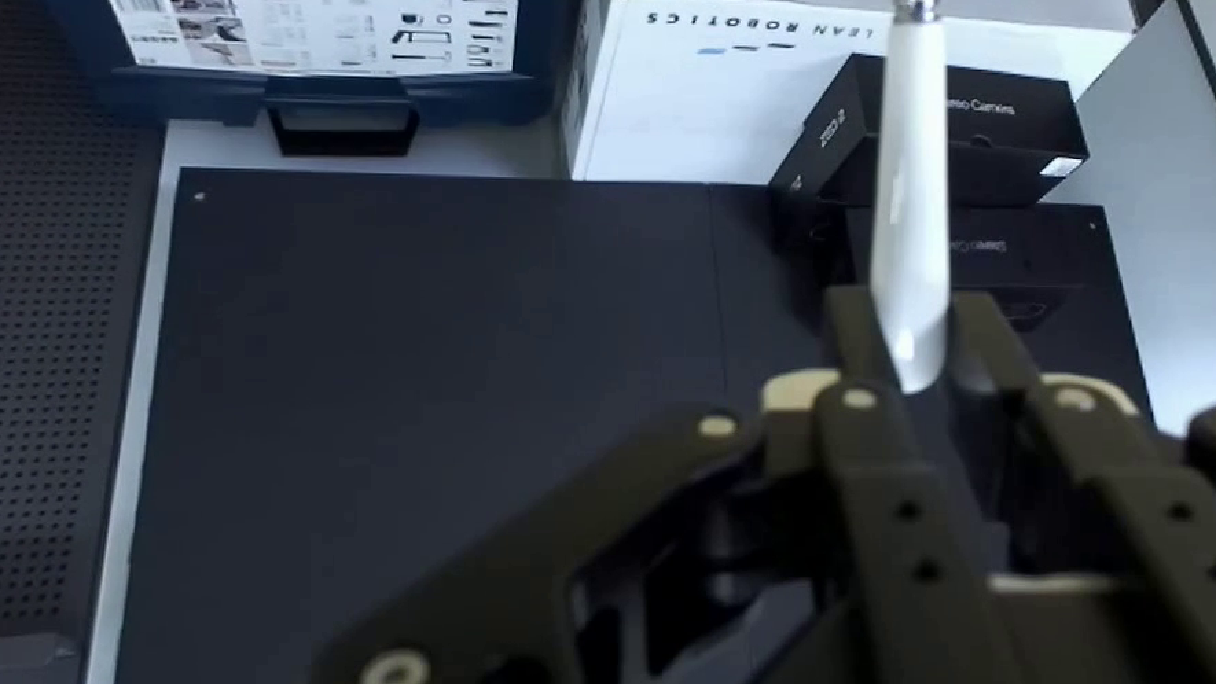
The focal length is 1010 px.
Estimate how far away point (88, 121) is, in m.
0.876
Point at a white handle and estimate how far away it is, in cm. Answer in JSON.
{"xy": [908, 275], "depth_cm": 16.0}
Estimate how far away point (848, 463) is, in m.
0.110
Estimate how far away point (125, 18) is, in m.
0.749
